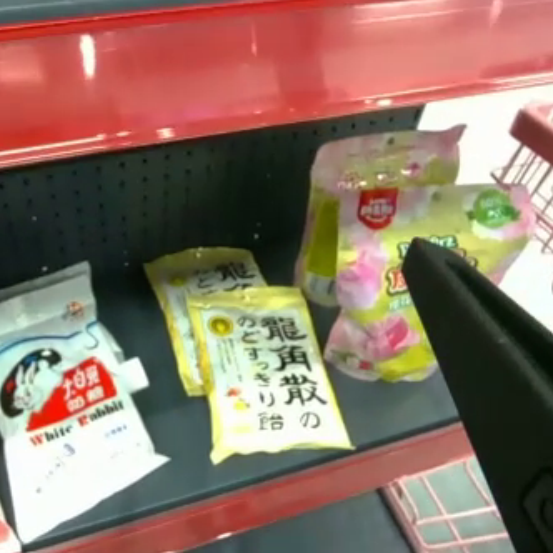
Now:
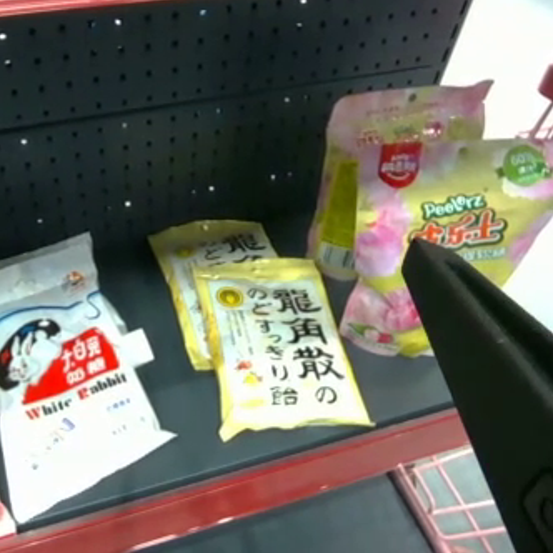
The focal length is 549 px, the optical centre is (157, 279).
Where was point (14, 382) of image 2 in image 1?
[18, 409]
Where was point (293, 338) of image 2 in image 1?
[280, 366]
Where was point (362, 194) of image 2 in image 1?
[343, 234]
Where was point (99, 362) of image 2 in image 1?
[97, 390]
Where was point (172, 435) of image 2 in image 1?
[166, 459]
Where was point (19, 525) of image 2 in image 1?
[23, 545]
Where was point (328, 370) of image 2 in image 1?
[313, 396]
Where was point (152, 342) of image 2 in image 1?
[147, 369]
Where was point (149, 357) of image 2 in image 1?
[144, 383]
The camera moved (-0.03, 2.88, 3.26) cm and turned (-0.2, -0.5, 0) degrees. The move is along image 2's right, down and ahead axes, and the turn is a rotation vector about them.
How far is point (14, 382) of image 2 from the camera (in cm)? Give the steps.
Match in image 1: (18, 409)
Lens distortion: small
With the camera's turn undone = (18, 409) rotated by (0.2, 0.5, 0) degrees = (23, 407)
Disparity in y = 407 - 382 = 25 px
Pixels from centre = 407 - 279 = 128 px
Depth = (focal length * move down - pixels from centre * move ahead) / disparity = (549 * 2.88 - 128 * 3.26) / 25 = (1581.12 - 417.28) / 25 = 1163.84 / 25 = 46.6 cm
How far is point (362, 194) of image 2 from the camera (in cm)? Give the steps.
Match in image 1: (343, 234)
Lens distortion: small
With the camera's turn undone = (343, 234) rotated by (0.2, 0.5, 0) degrees = (348, 232)
Disparity in y = 232 - 194 = 38 px
Pixels from centre = 232 - 279 = -47 px
Depth = (focal length * move down - pixels from centre * move ahead) / disparity = (549 * 2.88 - (-47) * 3.26) / 38 = (1581.12 - (-153.22)) / 38 = 1734.34 / 38 = 45.6 cm
